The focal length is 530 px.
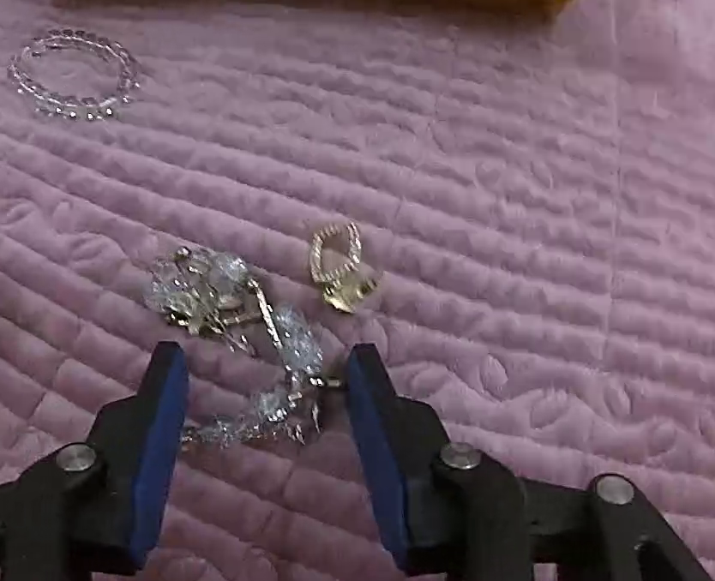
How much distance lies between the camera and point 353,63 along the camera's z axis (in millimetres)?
168

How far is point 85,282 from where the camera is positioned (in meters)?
0.129

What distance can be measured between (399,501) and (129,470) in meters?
0.043

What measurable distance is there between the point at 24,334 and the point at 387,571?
10.9 centimetres

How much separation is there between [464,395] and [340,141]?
82 millimetres

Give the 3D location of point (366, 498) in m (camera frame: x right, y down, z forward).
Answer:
(0.003, 0.046, 0.110)

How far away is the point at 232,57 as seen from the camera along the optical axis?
16.9 cm

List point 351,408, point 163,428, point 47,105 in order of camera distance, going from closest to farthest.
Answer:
point 163,428
point 351,408
point 47,105

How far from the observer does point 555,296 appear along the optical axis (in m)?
0.133

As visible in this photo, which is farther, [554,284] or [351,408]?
[554,284]

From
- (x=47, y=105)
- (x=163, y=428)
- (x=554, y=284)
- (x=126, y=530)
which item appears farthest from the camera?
(x=47, y=105)

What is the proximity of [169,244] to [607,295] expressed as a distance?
121 mm

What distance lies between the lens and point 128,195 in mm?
142

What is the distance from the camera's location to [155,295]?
5.08 inches

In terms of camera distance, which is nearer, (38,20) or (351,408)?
(351,408)

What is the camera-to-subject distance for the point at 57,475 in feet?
0.225

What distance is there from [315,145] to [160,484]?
106mm

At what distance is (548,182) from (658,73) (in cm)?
9.0

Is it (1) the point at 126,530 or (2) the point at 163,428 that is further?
(2) the point at 163,428

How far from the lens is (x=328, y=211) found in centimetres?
14.2

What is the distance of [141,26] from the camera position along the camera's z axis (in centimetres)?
17.9

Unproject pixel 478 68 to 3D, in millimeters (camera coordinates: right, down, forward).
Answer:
(45, -75, 170)

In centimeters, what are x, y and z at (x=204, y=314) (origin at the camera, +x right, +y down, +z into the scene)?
(-3.8, 0.6, 12.8)
